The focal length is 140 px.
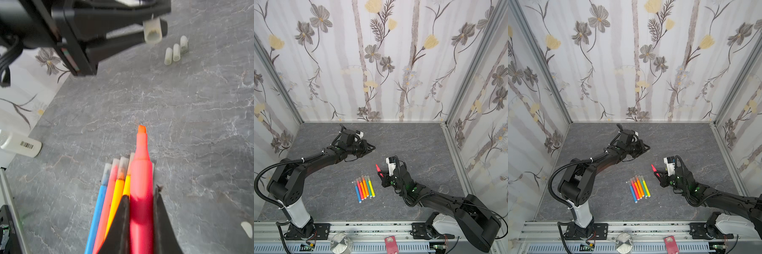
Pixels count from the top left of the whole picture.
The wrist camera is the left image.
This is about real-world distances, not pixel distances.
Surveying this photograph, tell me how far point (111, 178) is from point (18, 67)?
22.58 inches

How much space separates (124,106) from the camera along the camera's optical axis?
33.4 cm

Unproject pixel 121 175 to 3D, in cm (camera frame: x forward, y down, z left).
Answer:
(24.1, 7.4, 0.8)

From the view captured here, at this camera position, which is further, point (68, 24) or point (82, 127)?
point (82, 127)

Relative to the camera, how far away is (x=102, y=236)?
6.8 centimetres

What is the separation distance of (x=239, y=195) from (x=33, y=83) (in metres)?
0.712

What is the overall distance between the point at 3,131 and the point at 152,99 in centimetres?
41.4

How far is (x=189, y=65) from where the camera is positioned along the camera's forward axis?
271mm

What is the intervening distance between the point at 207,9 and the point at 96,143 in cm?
38.6

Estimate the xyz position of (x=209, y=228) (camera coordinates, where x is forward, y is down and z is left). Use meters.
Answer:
(0.155, 0.106, -0.092)

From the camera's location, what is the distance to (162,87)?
0.288 meters

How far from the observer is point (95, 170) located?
11.75 inches

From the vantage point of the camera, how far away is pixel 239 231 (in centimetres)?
13.9

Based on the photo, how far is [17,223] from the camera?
37.3cm

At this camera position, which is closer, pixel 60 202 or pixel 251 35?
pixel 251 35

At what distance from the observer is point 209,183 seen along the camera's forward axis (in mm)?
172

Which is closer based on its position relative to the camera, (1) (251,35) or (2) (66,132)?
(1) (251,35)
